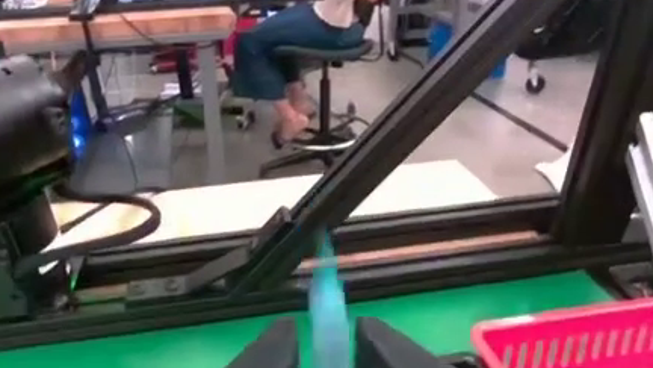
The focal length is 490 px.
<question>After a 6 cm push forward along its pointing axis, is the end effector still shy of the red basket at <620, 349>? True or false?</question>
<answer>True.</answer>
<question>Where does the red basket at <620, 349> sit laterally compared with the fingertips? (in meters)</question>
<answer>Close to 0.139 m to the right.</answer>
